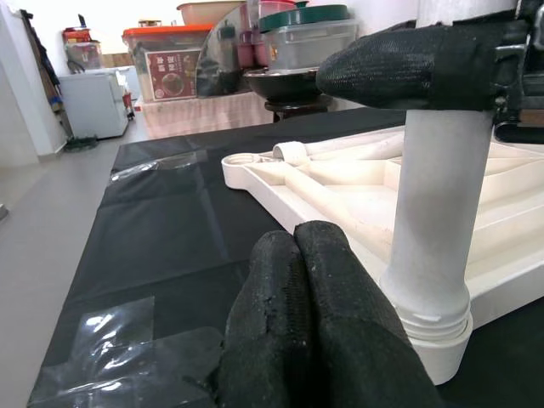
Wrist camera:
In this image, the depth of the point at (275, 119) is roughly 48.3 inches.
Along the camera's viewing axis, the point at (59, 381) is 8.6 inches out.
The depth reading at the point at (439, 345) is 6.9 inches.
